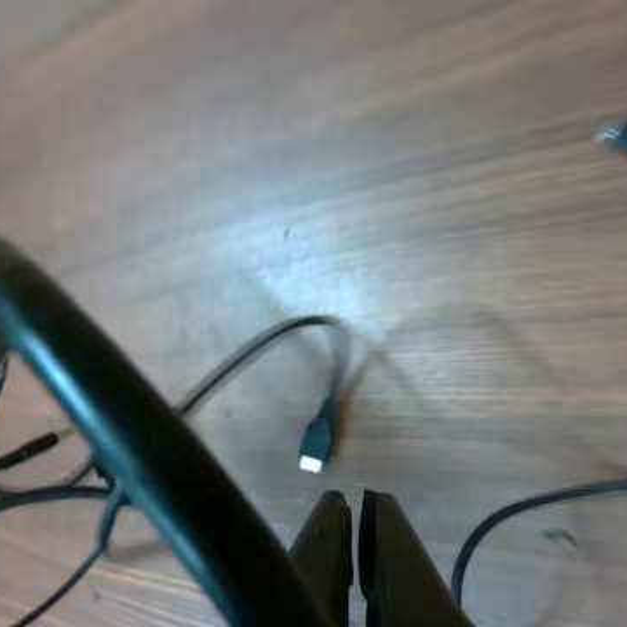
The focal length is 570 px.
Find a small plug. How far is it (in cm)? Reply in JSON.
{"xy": [319, 436], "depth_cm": 39.6}
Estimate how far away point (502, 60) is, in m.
0.342
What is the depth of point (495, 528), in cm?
33.4
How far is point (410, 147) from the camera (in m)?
0.372
